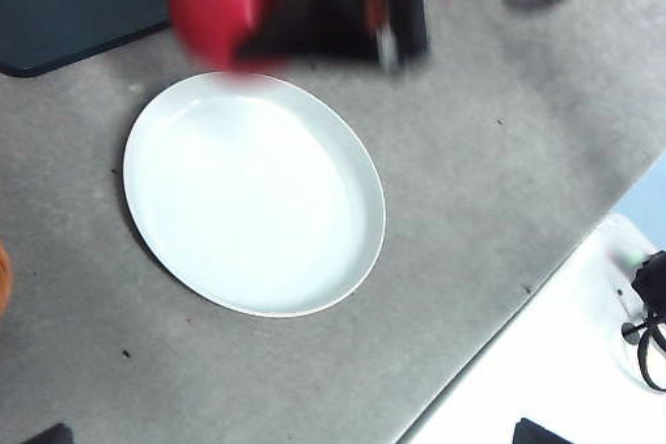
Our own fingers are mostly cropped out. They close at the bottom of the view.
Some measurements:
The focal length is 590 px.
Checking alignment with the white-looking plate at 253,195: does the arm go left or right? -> Left
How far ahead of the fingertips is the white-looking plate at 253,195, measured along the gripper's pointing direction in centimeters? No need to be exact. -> ~32 cm
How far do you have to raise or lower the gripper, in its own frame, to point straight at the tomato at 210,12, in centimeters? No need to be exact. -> Up: 10 cm
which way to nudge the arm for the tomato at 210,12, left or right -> Left
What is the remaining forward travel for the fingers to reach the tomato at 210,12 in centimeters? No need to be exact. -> ~21 cm
